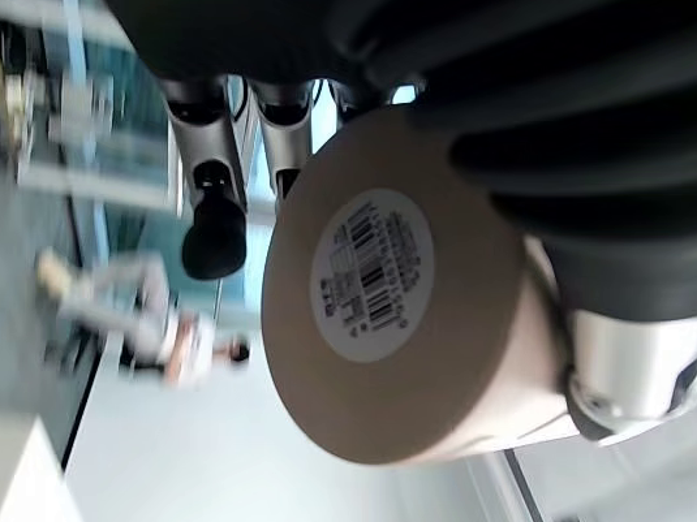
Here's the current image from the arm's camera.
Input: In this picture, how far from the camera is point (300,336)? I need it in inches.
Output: About 4.1 in from the camera.
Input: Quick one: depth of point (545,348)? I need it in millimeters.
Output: Depth: 75 mm.
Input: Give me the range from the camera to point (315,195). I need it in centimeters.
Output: I'd say 10.8 cm.
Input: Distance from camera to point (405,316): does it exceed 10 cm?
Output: no
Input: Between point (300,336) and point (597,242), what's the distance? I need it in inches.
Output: Looks like 2.8 in.
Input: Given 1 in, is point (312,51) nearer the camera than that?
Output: no
